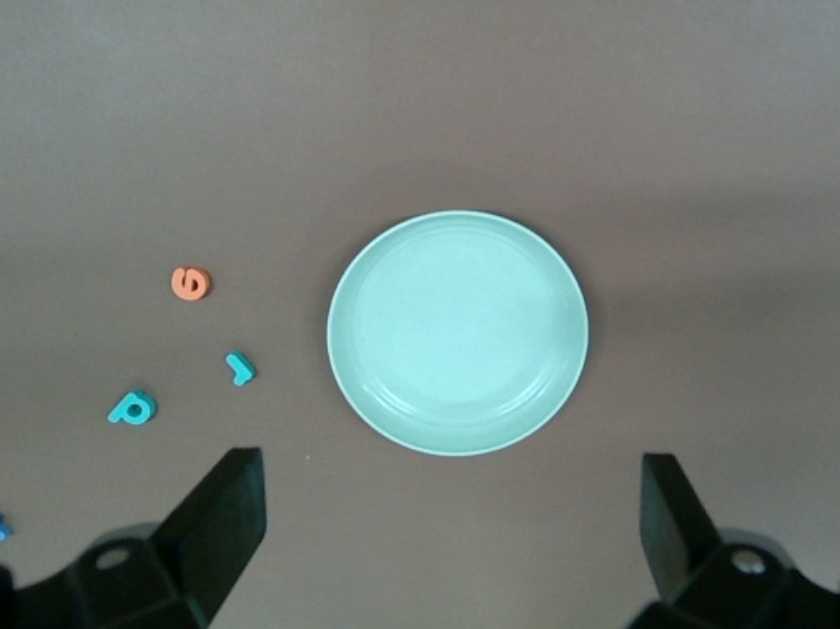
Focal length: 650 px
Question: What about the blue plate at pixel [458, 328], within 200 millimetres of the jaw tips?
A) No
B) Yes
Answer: A

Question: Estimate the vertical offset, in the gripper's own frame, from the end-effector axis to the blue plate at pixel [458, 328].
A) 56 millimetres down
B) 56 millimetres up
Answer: A

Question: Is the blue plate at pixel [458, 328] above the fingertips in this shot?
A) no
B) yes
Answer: B

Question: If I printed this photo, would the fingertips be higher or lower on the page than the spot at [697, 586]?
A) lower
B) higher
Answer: B

